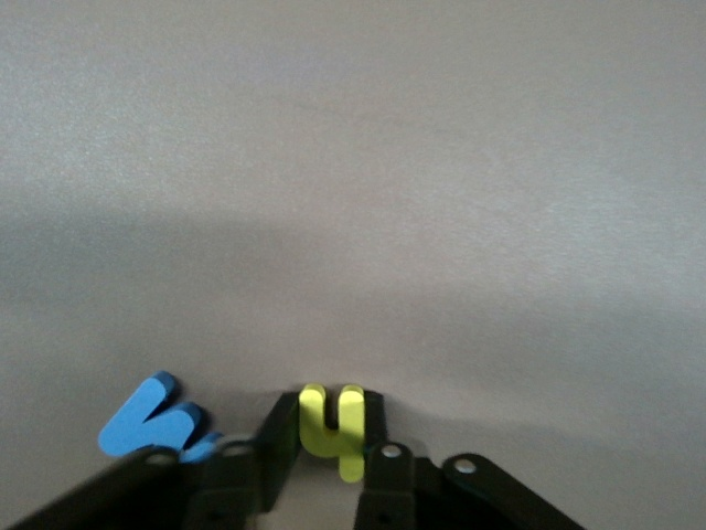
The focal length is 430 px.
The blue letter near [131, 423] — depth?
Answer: 14.7 cm
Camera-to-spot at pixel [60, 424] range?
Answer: 15.3 cm
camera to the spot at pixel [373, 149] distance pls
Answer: 15.0 cm
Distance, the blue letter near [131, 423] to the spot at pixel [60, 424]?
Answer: 3.0 cm
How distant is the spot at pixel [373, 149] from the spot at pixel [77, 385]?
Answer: 13.5 cm
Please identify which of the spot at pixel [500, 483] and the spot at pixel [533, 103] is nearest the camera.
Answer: the spot at pixel [500, 483]
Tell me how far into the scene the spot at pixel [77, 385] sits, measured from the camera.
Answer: 15.3 cm
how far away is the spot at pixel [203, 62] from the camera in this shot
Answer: 14.6 cm
